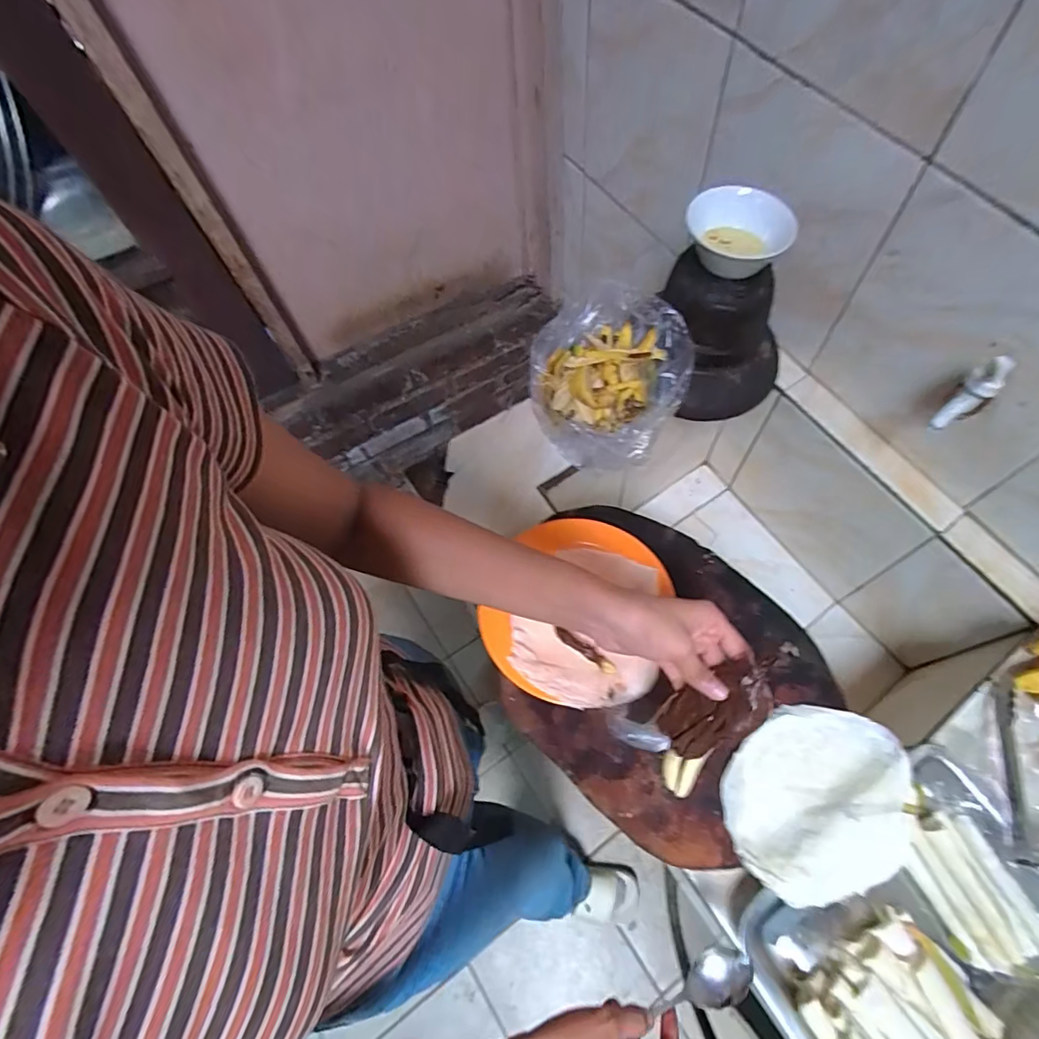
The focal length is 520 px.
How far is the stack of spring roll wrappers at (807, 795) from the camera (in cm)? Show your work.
Edges: (818, 707), (818, 908)
Physical size ≈ 20.4 cm
Apparent size = 908 − 707 = 201 px
Distance = focal length × physical size ÷ apparent size = 520 × 20.4 ÷ 201 = 52.8 cm
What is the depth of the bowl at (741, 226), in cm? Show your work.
Edges: (686, 229), (798, 229)
Physical size ≈ 13.8 cm
Apparent size = 798 − 686 = 112 px
Distance = focal length × physical size ÷ apparent size = 520 × 13.8 ÷ 112 = 64.1 cm
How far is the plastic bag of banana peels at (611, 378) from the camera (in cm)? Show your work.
Edges: (609, 285), (609, 470)
Physical size ≈ 24.5 cm
Apparent size = 470 − 285 = 185 px
Distance = focal length × physical size ÷ apparent size = 520 × 24.5 ÷ 185 = 68.9 cm
